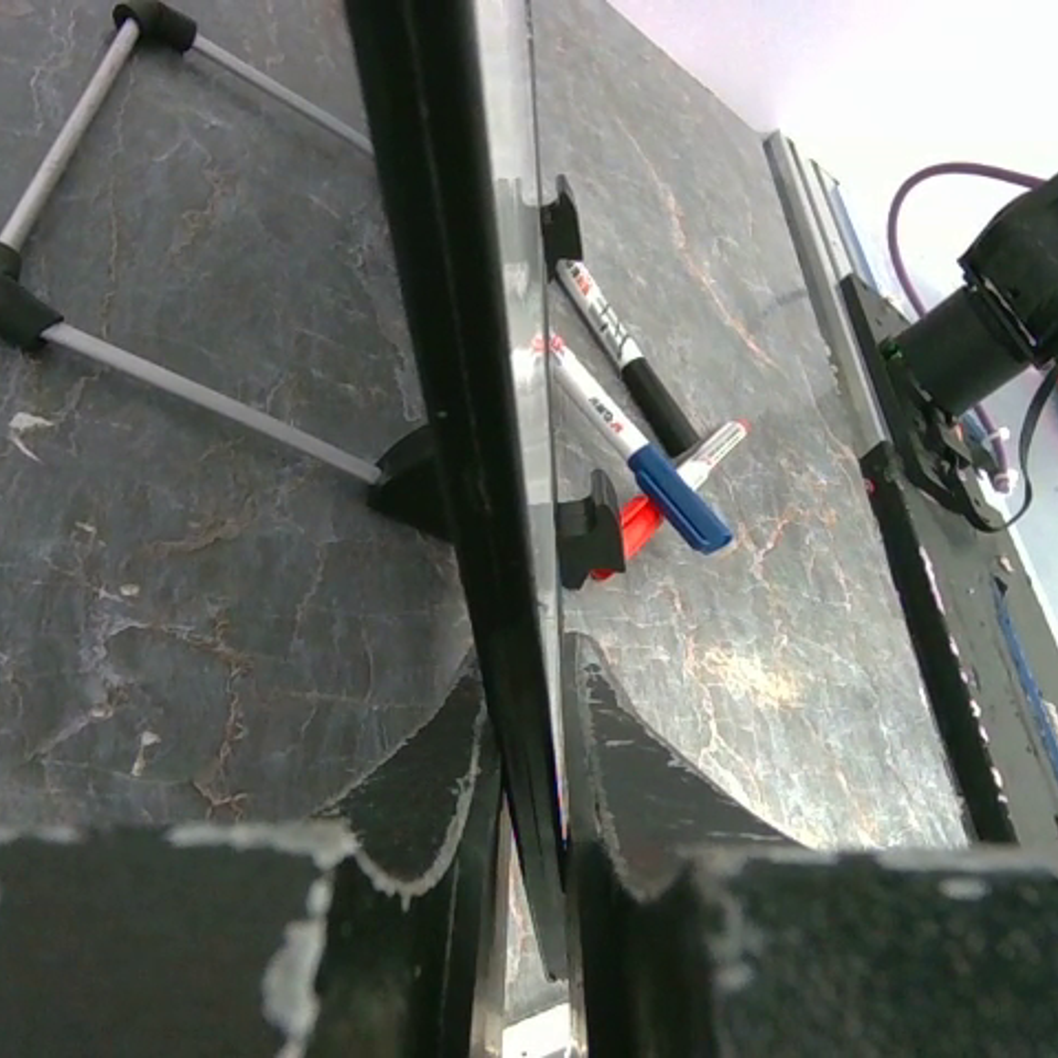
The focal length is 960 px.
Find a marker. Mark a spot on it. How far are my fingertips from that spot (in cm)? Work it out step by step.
Where the fingertips would meet: at (538, 651), depth ≈ 14.9 cm
Marker: at (662, 413), depth ≈ 36.4 cm
Forward = object depth - fingertip depth = 36.4 - 14.9 = 21.5 cm
Right of the fingertips ≈ 4.4 cm
Down from the fingertips ≈ -6.4 cm
Distance = sqrt(forward^2 + right^2 + down^2) = sqrt(21.5^2 + 4.4^2 + (-6.4)^2) = 22.9 cm
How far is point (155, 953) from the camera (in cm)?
3.3
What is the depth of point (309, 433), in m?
0.247
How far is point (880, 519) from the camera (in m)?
0.488
